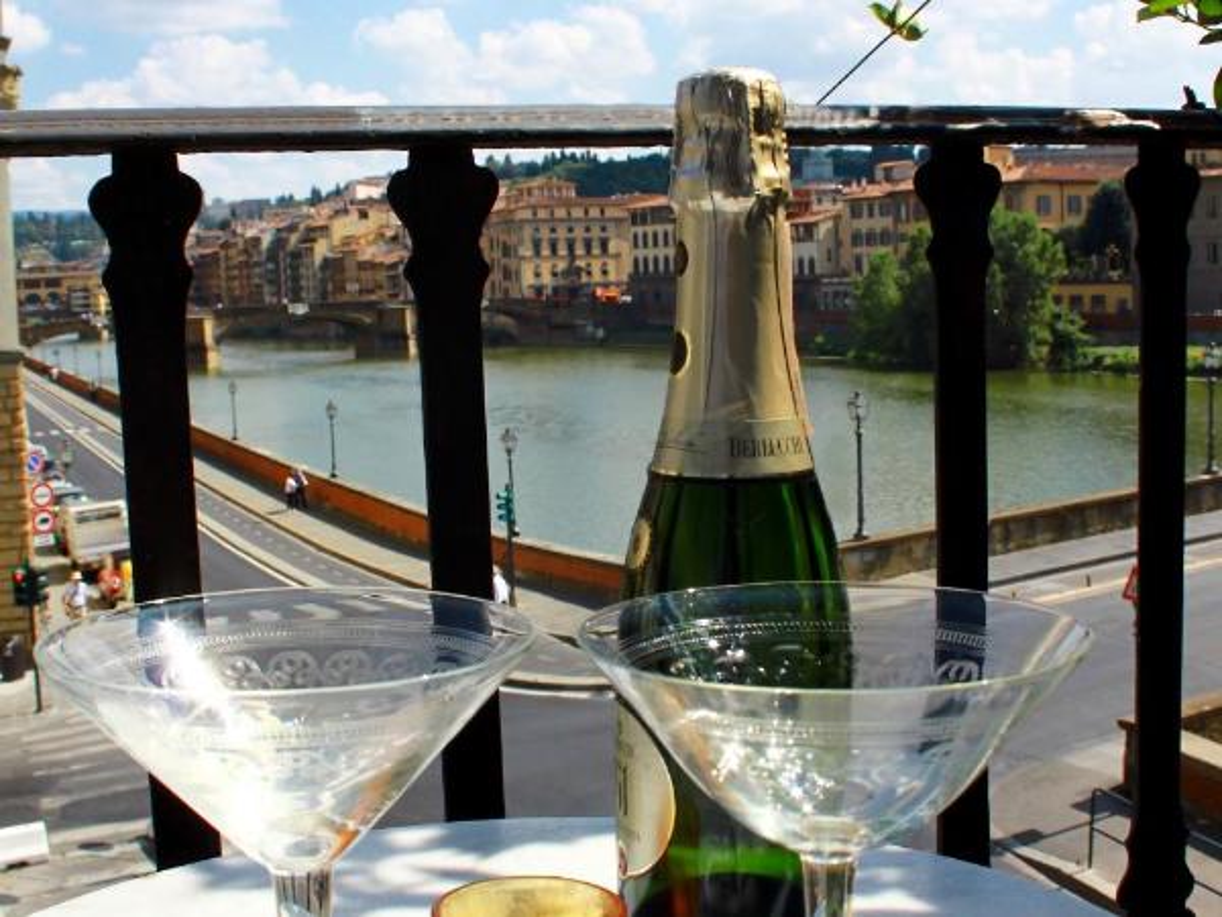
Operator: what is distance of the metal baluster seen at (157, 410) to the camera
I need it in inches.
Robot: Maybe 98.6 inches.
